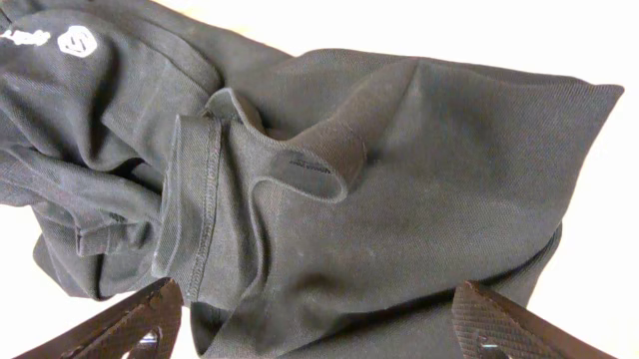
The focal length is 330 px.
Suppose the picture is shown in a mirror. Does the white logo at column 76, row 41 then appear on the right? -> Yes
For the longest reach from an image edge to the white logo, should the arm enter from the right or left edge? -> Right
